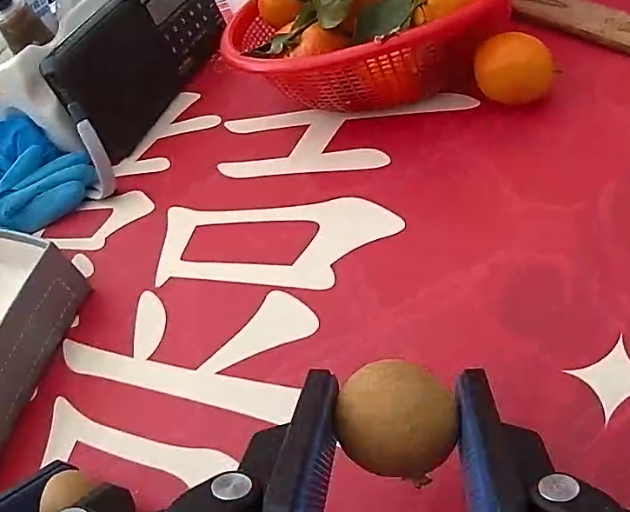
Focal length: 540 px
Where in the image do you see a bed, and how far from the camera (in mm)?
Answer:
I can't spot any bed.
What depth would a depth sensor at the camera report for the brown kiwi near (398, 416)? I need it in mm. Tell me briefly.
Answer:
Approximately 102 millimetres.
Could you estimate how far the box near (1, 349) is from the camera? I need it in mm. Tell me briefly.
Answer:
The camera is 216 millimetres from the box near (1, 349).
